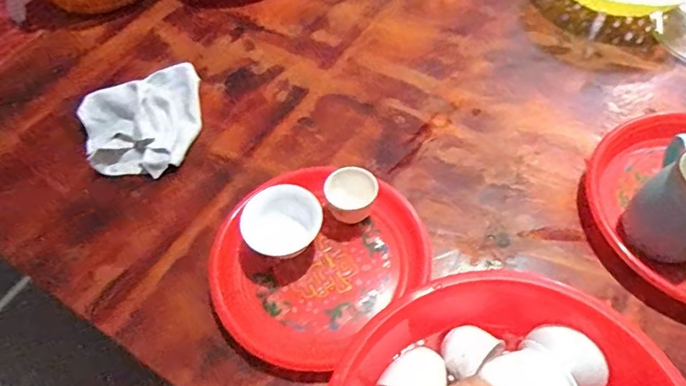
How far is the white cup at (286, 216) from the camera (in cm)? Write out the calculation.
Endpoints: (239, 220), (323, 220)
True size ≈ 9.2 cm
Apparent size = 323 − 239 = 84 px
Focal length ≈ 500 px
Distance from the camera = focal length × true size / apparent size = 500 × 9.2 / 84 = 54.8 cm
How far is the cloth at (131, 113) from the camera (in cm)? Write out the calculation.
Endpoints: (76, 113), (201, 114)
True size ≈ 16.8 cm
Apparent size = √((201 − 76)² + (114 − 113)²) = 125 px
Distance from the camera = focal length × true size / apparent size = 500 × 16.8 / 125 = 67.2 cm
